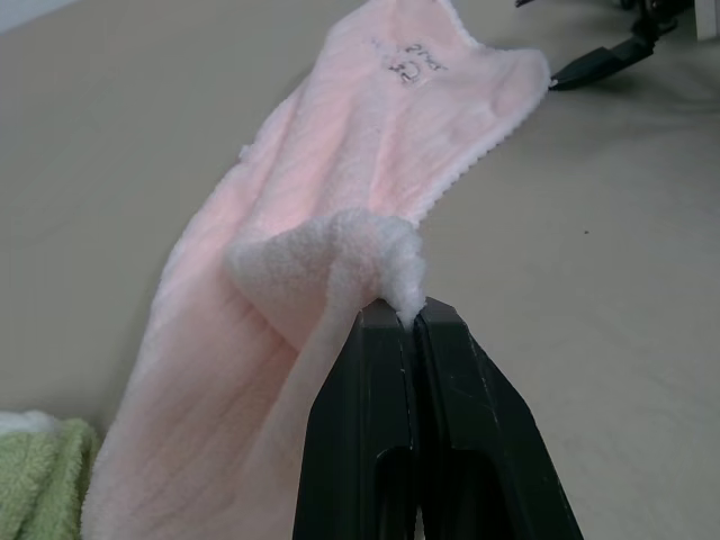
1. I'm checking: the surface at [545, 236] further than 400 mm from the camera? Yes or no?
No.
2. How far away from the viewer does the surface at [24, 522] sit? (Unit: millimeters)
About 153 mm from the camera.
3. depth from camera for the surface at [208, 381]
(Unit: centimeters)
Depth: 18.7 cm.
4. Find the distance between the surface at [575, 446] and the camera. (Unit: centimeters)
Roughly 17.4 cm.
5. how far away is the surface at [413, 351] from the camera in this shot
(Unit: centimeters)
7.7 cm.
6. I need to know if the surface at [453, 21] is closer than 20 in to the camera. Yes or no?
Yes.
